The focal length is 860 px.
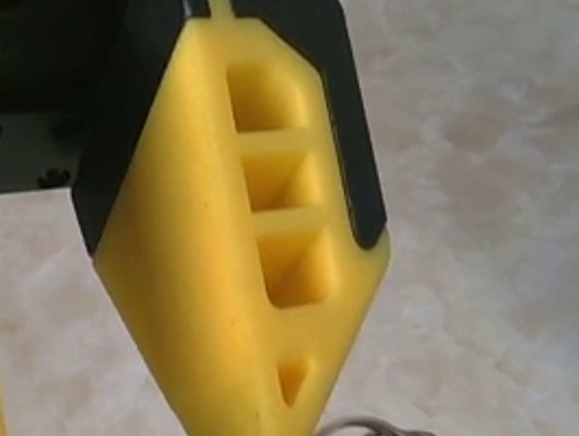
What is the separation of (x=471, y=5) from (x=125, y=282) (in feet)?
1.848

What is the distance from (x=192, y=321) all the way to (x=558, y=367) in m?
0.355

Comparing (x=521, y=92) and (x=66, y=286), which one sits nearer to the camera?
(x=66, y=286)

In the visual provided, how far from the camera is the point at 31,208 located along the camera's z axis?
1.962ft

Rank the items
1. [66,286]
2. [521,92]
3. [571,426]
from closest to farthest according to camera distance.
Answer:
[571,426]
[66,286]
[521,92]

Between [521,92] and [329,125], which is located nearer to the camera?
[329,125]

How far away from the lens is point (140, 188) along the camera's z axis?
0.440 ft

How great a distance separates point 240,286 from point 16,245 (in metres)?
0.499

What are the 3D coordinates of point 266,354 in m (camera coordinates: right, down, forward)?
(-0.003, 0.017, 0.108)

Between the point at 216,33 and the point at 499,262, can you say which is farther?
the point at 499,262

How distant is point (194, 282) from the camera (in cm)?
12.0

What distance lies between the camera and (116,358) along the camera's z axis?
49.0cm

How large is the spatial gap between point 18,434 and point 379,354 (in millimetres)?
206

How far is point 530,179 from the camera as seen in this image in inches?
20.88

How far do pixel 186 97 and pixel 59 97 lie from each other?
0.038m

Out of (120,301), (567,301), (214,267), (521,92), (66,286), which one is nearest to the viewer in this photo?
(214,267)

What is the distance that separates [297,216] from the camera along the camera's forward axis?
0.378 feet

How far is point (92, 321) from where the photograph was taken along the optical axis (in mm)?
513

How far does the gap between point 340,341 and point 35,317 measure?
44.4 centimetres

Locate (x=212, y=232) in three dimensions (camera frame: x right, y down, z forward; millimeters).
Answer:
(-10, 2, 114)

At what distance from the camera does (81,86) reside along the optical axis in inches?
5.75

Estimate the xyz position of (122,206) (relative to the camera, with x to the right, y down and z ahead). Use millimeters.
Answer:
(-28, -2, 141)

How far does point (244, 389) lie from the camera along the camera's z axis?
0.109m
